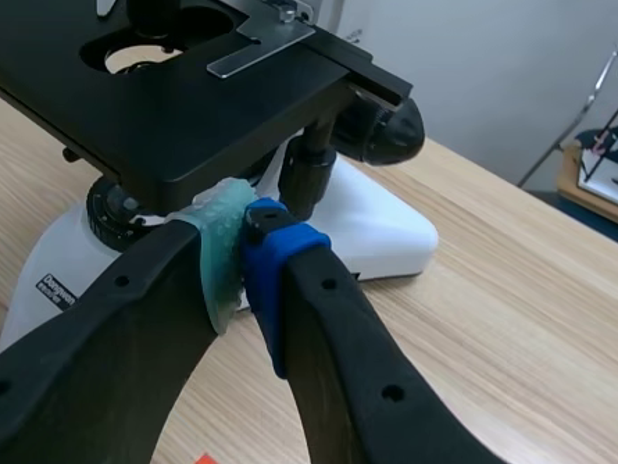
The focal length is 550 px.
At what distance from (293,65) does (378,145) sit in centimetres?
9.4

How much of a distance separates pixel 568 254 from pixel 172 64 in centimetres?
39.6

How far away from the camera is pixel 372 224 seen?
37.6 cm

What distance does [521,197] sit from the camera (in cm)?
52.2

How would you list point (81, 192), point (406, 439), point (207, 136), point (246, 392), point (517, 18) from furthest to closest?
point (517, 18)
point (81, 192)
point (246, 392)
point (207, 136)
point (406, 439)

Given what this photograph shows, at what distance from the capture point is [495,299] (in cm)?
42.6

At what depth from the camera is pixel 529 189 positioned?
1462mm

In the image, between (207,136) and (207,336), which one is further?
(207,136)

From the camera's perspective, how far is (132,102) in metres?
0.195

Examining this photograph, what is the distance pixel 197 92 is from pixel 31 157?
0.277 metres

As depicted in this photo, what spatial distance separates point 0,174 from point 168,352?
0.371 meters

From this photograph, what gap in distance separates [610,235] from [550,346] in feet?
2.380

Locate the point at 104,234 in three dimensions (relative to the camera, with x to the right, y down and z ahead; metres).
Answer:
(-0.108, 0.001, 0.284)

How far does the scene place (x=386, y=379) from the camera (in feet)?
0.233

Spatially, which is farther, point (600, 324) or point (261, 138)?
point (600, 324)

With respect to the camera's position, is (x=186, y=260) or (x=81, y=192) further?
(x=81, y=192)

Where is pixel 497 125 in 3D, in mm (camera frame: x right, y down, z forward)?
(486, -274, 1401)

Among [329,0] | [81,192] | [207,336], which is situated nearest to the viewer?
[207,336]

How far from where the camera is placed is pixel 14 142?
1.398ft

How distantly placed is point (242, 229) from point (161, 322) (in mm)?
32

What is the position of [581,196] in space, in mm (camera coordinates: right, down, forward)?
(516, -67, 1037)

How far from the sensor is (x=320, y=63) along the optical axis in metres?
0.241

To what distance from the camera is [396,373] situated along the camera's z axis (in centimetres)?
7.2
